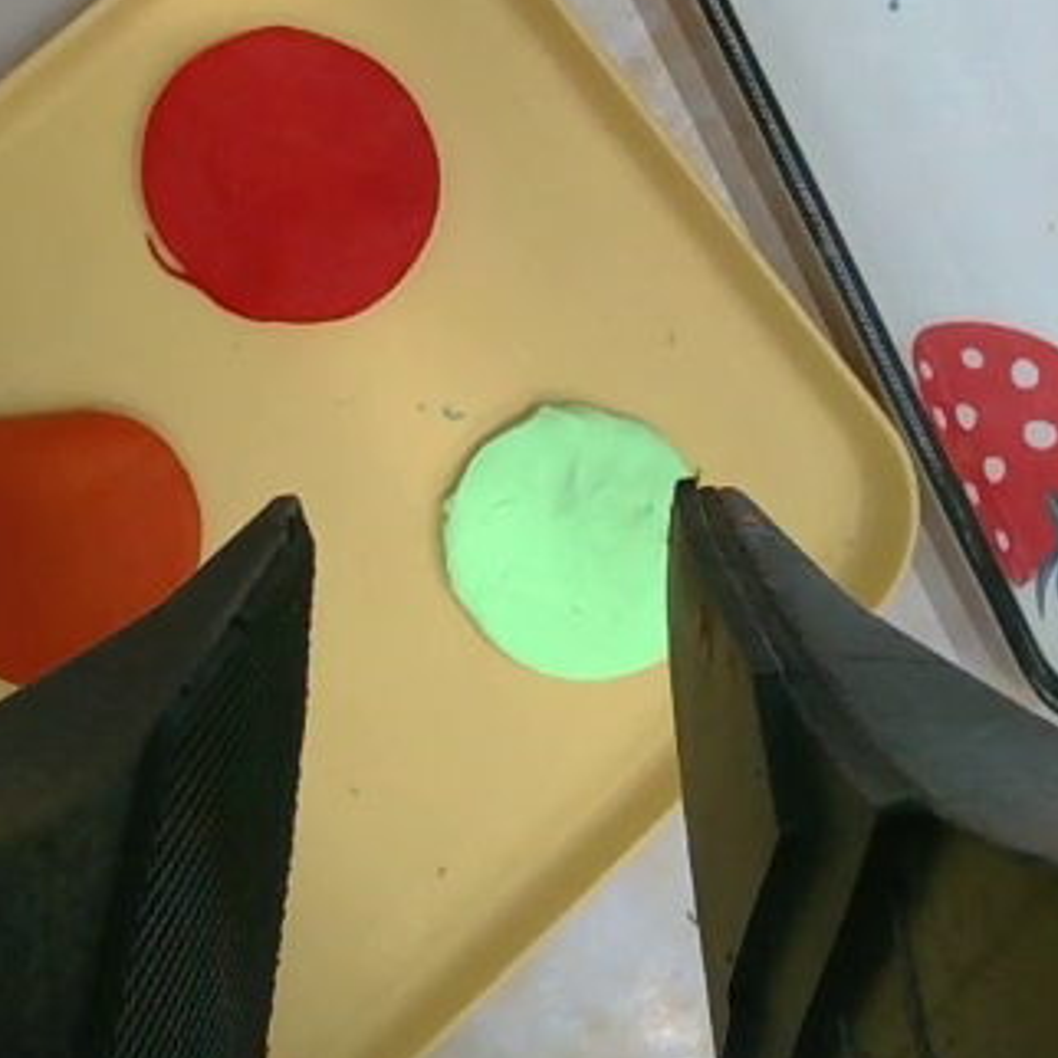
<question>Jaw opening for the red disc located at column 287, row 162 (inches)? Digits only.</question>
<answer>2.4</answer>
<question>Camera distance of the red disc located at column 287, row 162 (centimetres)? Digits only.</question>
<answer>30.0</answer>
